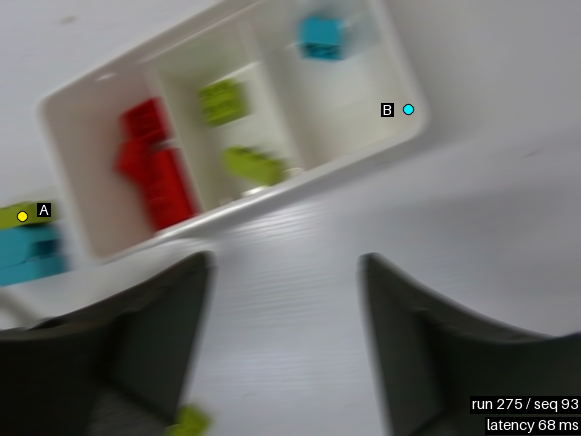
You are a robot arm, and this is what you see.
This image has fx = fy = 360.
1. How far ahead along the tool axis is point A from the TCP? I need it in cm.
14.6 cm.
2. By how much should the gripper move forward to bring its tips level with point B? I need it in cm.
12.6 cm.
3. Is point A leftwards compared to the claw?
Yep.
